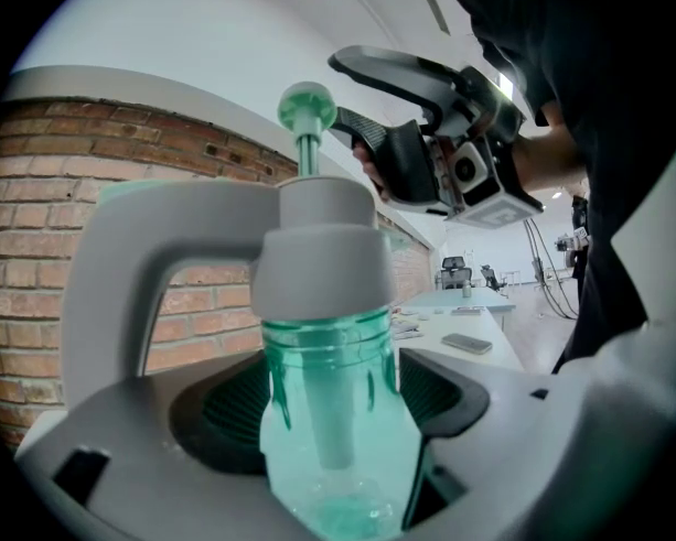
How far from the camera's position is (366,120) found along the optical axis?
0.358 feet

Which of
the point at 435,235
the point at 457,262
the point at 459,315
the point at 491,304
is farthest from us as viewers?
the point at 435,235

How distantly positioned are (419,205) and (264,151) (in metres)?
0.589

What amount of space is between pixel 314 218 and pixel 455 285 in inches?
107.48

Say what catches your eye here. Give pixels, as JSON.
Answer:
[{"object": "spray bottle", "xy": [331, 429]}]

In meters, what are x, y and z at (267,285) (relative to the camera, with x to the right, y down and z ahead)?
(-0.028, 0.006, 0.064)

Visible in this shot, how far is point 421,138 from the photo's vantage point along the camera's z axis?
0.376 feet

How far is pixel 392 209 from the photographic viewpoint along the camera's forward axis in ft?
3.342

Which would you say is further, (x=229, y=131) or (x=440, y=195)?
(x=229, y=131)

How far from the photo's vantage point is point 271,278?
0.063 meters

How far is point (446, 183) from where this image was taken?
0.117 metres

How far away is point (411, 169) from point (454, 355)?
1.563 ft

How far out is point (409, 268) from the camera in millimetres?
1613

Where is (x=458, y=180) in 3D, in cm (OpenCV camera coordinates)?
(8.9, -6.7, 9.8)

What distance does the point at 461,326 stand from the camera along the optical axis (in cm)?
55.7

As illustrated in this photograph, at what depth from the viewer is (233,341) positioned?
1.176 feet

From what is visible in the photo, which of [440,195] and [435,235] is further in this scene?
[435,235]

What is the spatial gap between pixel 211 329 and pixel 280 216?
1.331 ft
